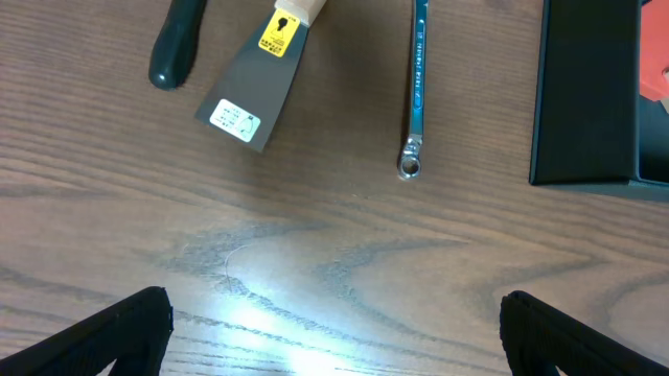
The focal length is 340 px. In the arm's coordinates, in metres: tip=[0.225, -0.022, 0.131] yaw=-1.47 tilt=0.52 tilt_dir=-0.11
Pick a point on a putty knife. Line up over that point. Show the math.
Putty knife: pixel (243, 104)
Where the gripper would land: (310, 248)
Offset right in the image ≈ -0.048 m
Offset up in the image ≈ 0.096 m
Image right, in the arm's axes = (cos(yaw), sin(yaw)) = (cos(-1.47), sin(-1.47)) = (0.101, -0.995)
Image up, in the arm's axes = (-sin(yaw), cos(yaw)) = (0.995, 0.101)
Move = offset right × image right + offset up × image up = -0.048 × (0.101, -0.995) + 0.096 × (0.995, 0.101) = (0.091, 0.057) m
Goal = tip + move = (0.225, -0.022) + (0.091, 0.057) = (0.316, 0.035) m
Length of the move = √(0.091² + 0.057²) = 0.107 m
Lined up before moving (within 0.02 m)? 0.107 ≥ 0.02, so no
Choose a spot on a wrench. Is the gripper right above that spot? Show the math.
Wrench: pixel (410, 168)
Where the gripper would land: (310, 248)
Offset right in the image ≈ 0.070 m
Offset up in the image ≈ 0.056 m
Image right, in the arm's axes = (cos(yaw), sin(yaw)) = (cos(-1.47), sin(-1.47)) = (0.101, -0.995)
Image up, in the arm's axes = (-sin(yaw), cos(yaw)) = (0.995, 0.101)
Move = offset right × image right + offset up × image up = 0.070 × (0.101, -0.995) + 0.056 × (0.995, 0.101) = (0.063, -0.064) m
Goal = tip + move = (0.225, -0.022) + (0.063, -0.064) = (0.288, -0.086) m
Length of the move = √(0.063² + (-0.064)²) = 0.090 m
Lined up (within 0.02 m)? 0.090 ≥ 0.02, so no
